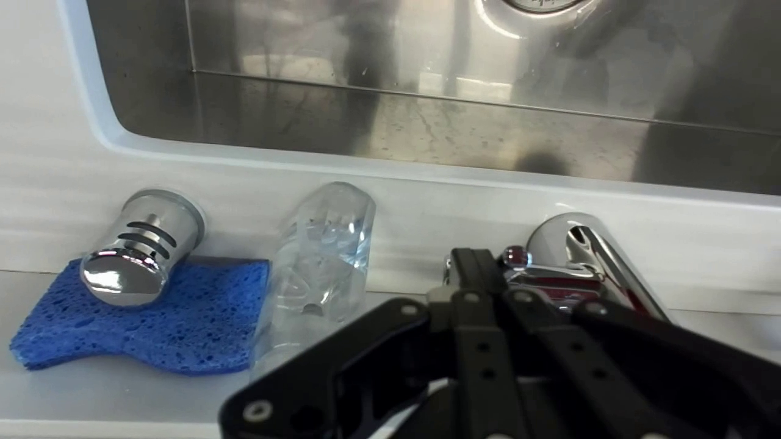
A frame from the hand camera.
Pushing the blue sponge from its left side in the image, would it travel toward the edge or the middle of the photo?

the middle

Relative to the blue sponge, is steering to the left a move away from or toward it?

toward

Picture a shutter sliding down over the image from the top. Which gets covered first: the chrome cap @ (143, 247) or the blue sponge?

the chrome cap

